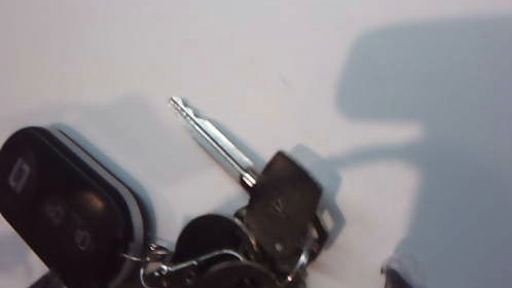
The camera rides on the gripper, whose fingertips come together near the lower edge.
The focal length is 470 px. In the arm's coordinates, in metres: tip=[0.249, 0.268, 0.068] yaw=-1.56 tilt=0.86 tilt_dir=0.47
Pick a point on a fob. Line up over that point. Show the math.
Fob: pixel (63, 210)
Spot straight below the gripper: (283, 260)
Error right in the picture ≈ -0.075 m
Error up in the picture ≈ 0.010 m
Picture right, in the arm's axes = (cos(yaw), sin(yaw)) = (cos(-1.56), sin(-1.56)) = (0.011, -1.000)
Picture up, in the arm's axes = (-sin(yaw), cos(yaw)) = (1.000, 0.011)
Move = error right * picture right + error up * picture up = -0.075 * (0.011, -1.000) + 0.010 * (1.000, 0.011) = (0.009, 0.075) m
New position = tip + move = (0.249, 0.268) + (0.009, 0.075) = (0.258, 0.343) m
Length of the move = sqrt(0.009^2 + 0.075^2) = 0.076 m
Lined up before moving (within 0.02 m)? 0.076 >= 0.02, so no
